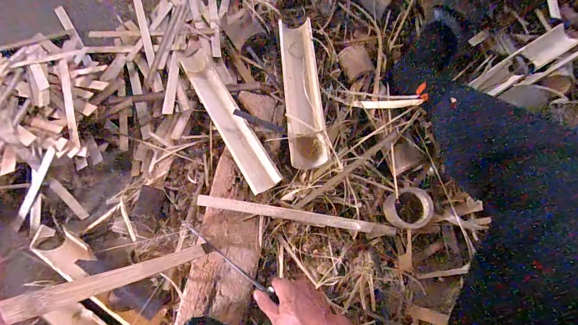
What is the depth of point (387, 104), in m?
0.59
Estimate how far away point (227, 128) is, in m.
0.62
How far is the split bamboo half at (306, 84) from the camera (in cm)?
64.1
